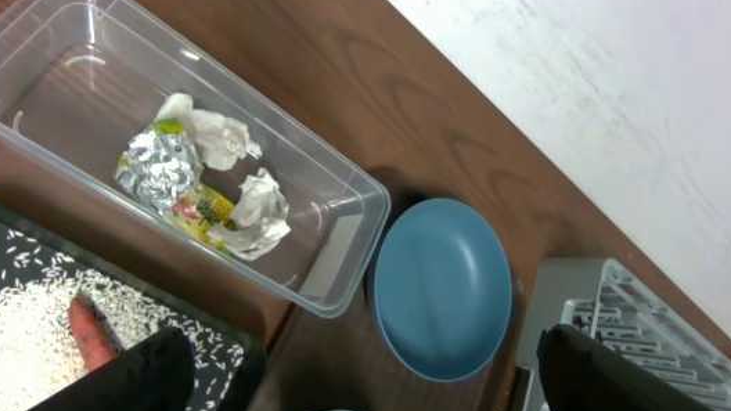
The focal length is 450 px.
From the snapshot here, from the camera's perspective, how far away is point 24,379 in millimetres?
339

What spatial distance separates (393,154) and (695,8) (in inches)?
13.75

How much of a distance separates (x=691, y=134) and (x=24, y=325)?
74.5 cm

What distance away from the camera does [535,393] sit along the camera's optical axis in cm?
56.8

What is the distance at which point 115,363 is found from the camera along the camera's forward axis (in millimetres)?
76

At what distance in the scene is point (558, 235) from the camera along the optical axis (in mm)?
711

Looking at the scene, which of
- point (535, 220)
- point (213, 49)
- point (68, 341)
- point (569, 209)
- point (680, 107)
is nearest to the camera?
point (68, 341)

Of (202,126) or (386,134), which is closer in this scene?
(202,126)

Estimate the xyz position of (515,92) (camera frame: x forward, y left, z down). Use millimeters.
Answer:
(640, -215, -163)

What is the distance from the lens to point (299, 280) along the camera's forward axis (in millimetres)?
465

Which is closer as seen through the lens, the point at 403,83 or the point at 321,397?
the point at 321,397

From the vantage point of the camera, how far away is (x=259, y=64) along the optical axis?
0.486m

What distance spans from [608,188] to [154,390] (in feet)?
2.563

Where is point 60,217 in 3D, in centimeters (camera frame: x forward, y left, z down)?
(36.9, 25.3, 1.0)

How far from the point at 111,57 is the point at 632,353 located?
826mm

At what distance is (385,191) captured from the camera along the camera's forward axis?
422 millimetres

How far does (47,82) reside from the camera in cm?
37.6

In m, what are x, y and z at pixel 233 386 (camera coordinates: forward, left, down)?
(0.418, 0.122, 0.167)

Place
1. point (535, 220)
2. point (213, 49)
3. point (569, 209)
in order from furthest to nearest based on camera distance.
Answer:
point (569, 209) → point (535, 220) → point (213, 49)

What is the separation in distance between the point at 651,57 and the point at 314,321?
48.2 centimetres

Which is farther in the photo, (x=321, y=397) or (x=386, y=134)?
(x=386, y=134)

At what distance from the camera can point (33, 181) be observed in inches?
14.27

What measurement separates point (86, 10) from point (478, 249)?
475 millimetres
